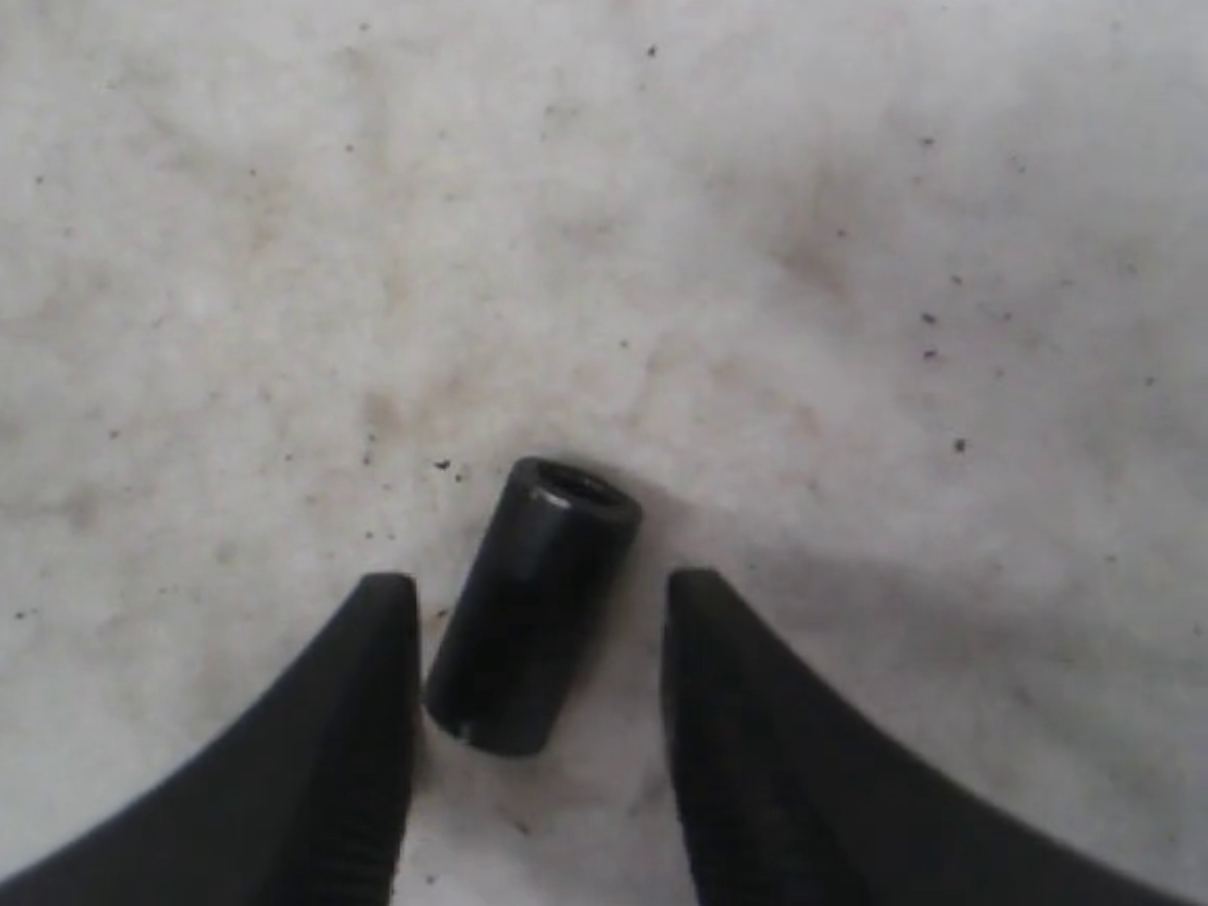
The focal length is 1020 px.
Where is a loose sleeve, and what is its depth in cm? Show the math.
Pixel: (532, 640)
Opposite edges: (473, 744), (587, 471)
Apparent size = √((587 - 473)² + (744 - 471)²) = 296 px
Actual size ≈ 3.7 cm
Depth = focal length × actual size / apparent size = 1020 × 3.7 / 296 = 12.8 cm
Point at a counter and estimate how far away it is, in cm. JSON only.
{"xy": [813, 157], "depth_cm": 13.0}
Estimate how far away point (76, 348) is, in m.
0.147
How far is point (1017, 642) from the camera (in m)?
0.131
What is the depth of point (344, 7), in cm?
13.7
